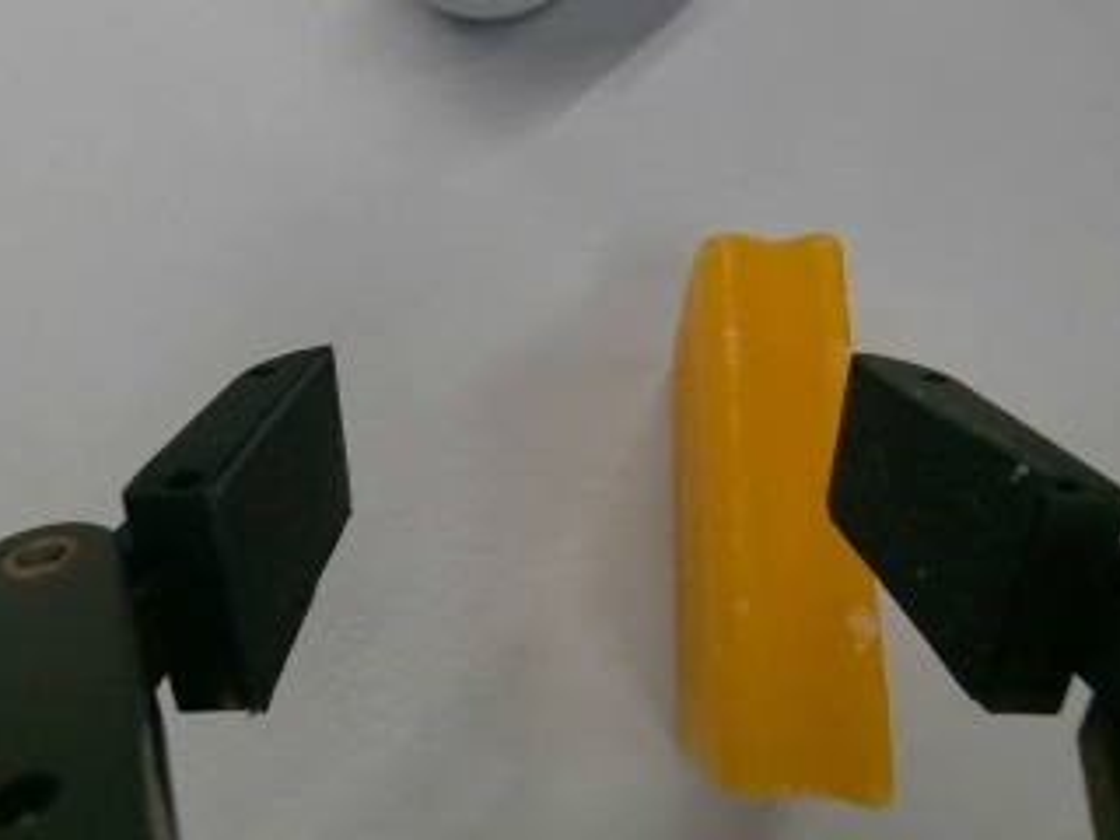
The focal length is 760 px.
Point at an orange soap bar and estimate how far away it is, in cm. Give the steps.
Pixel: (782, 698)
Edge pixels: (765, 241), (787, 794)
Span in the image = √((787 − 765)² + (794 − 241)²) = 553 px
True span ≈ 10.5 cm
Distance from the camera = focal length × true span / span in the image = 760 × 10.5 / 553 = 14.4 cm
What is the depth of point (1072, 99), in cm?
24.2
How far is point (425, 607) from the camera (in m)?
0.203
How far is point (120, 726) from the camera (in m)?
0.053
